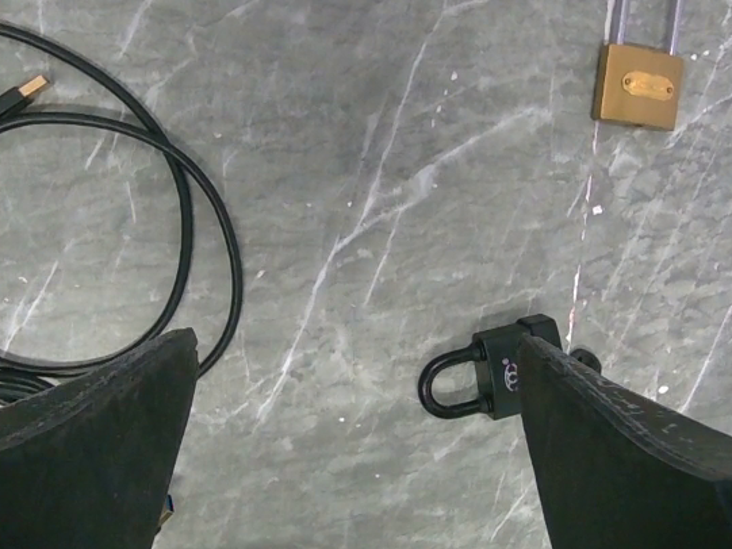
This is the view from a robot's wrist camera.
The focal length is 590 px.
Q: Where would you grab the black padlock near [489, 353], its right or left side, to pull it out toward the nearest side edge of the image?
A: right
Q: To crop this photo so the black padlock near [489, 353] is cut out but the brass padlock near [640, 70] stays in, which side should be trimmed: left or right?
A: left
Q: To make more packing room between the gripper and the shackle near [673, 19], which direction should the shackle be pushed, as seen from the camera, right or left?
A: right
Q: Sharing only one half of the picture, right or left, which half would mostly leave out the shackle?
A: left
